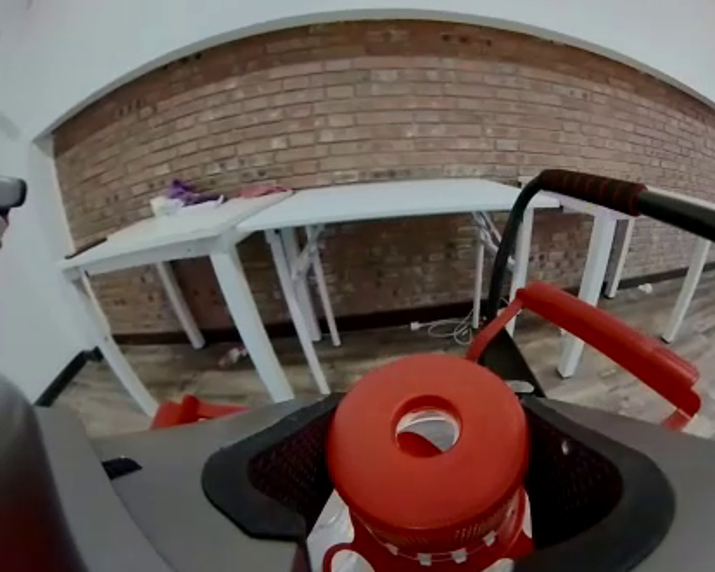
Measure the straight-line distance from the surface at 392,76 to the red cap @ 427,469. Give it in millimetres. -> 1212 mm
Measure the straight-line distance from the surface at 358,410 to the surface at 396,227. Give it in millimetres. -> 1140 mm
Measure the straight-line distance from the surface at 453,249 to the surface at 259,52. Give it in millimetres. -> 1244 mm
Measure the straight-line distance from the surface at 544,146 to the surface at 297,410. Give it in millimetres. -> 1388 mm
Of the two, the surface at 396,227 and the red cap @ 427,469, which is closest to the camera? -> The red cap @ 427,469
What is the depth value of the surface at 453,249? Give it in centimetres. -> 119.5 cm
